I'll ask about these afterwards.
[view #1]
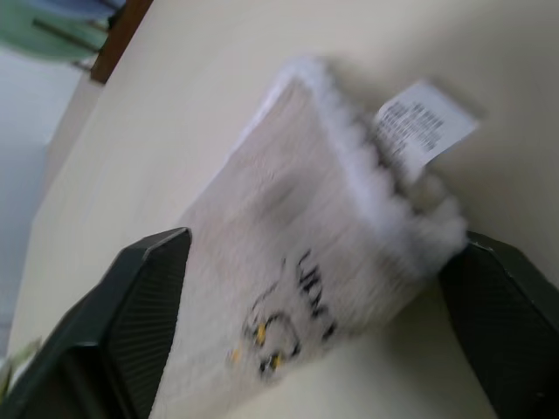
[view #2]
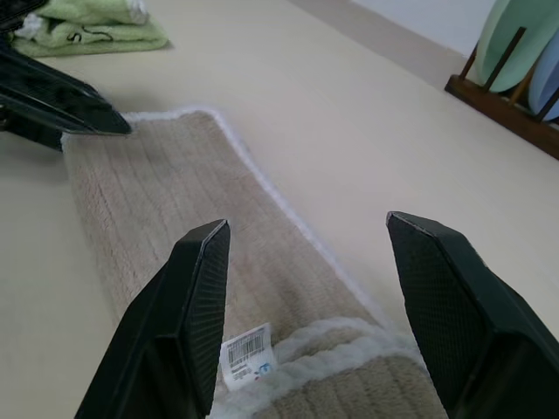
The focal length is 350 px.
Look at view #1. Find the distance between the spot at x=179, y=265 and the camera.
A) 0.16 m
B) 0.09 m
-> B
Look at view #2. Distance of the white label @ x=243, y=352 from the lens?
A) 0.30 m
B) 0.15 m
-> B
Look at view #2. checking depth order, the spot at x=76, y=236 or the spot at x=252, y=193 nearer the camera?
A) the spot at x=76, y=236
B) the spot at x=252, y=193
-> A
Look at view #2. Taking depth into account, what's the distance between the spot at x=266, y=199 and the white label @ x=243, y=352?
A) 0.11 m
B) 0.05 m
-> A
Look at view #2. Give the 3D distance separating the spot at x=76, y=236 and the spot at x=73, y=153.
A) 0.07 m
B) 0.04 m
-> A
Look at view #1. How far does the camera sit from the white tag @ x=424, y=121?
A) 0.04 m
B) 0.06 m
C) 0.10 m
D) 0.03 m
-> C
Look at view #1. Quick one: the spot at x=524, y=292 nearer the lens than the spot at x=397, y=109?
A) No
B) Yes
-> B
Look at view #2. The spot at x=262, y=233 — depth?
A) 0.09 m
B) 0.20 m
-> B
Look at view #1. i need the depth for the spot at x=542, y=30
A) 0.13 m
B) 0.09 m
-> B
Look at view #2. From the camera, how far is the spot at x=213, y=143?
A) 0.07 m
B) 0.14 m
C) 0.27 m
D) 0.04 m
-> C
